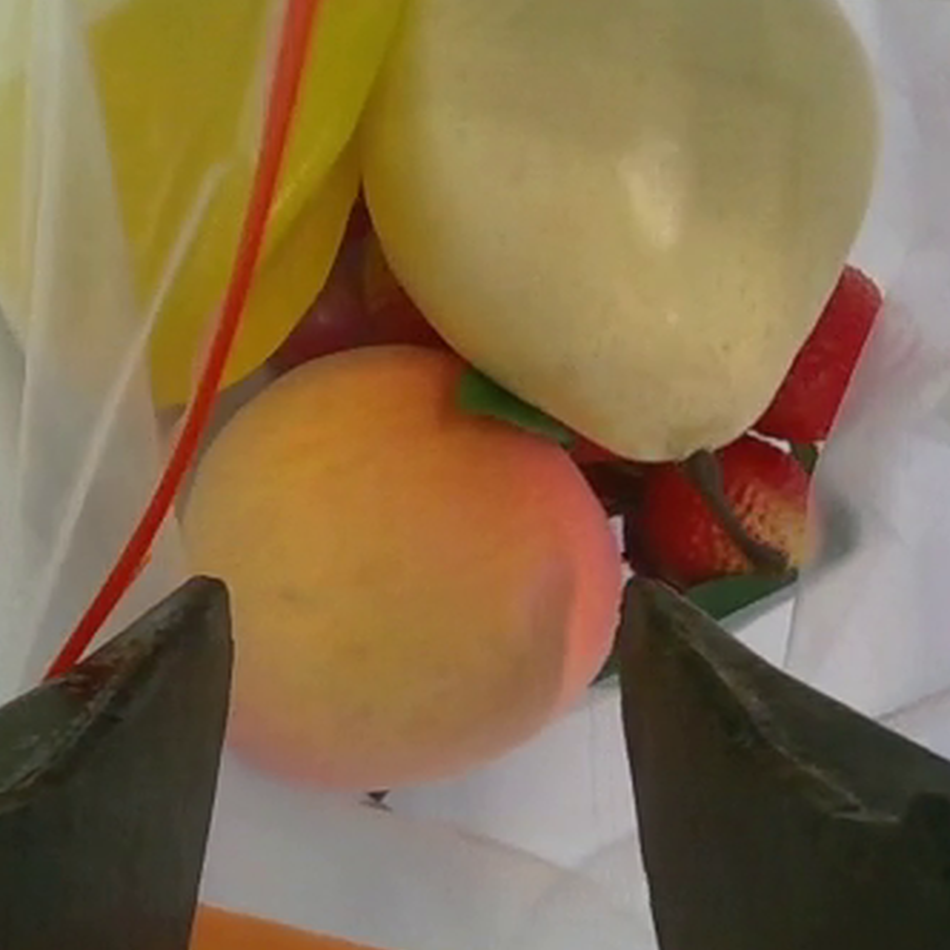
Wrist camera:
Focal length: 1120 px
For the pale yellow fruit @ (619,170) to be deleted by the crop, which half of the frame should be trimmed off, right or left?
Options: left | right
right
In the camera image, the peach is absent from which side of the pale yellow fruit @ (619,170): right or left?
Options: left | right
right
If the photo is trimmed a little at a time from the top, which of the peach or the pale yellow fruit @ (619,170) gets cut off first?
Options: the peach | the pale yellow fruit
the pale yellow fruit
